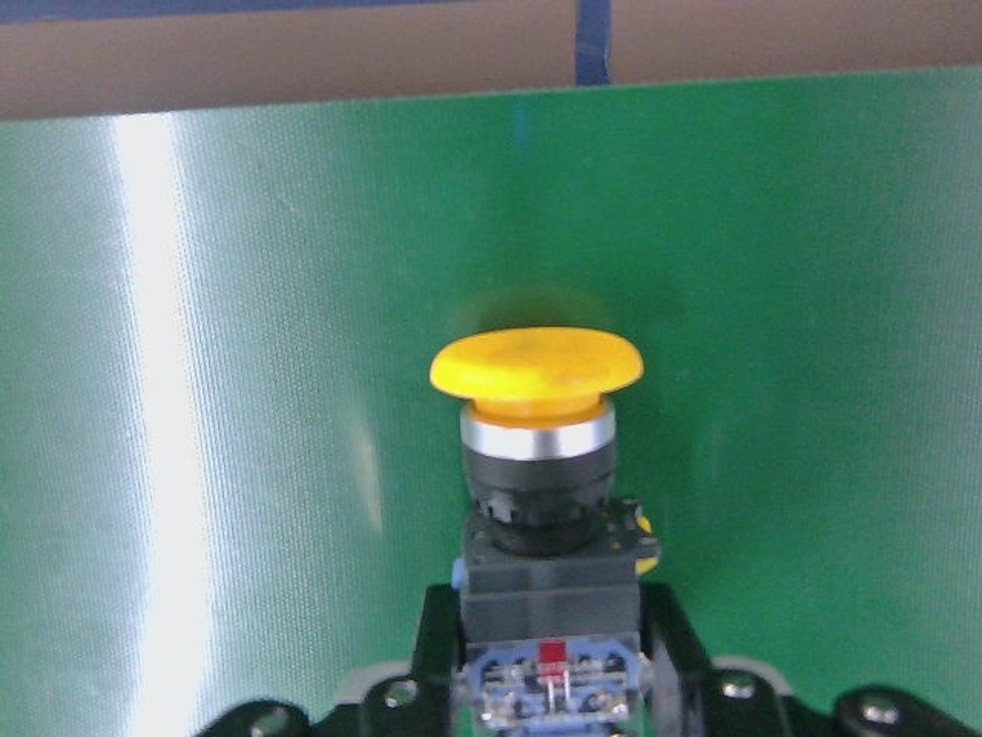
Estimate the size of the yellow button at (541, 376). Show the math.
Actual size ≈ 4.1 cm
Opposite edges: (430, 376), (640, 376)
Size in the image = 640 - 430 = 210 px
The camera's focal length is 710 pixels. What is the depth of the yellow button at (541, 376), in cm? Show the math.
Depth = focal length · actual size / size in the image = 710 · 4.1 / 210 = 13.9 cm
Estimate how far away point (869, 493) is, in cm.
15.7
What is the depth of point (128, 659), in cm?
16.7
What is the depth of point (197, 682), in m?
0.167
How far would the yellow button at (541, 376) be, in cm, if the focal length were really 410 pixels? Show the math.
Depth = focal length · actual size / size in the image = 410 · 4.1 / 210 = 8.0 cm
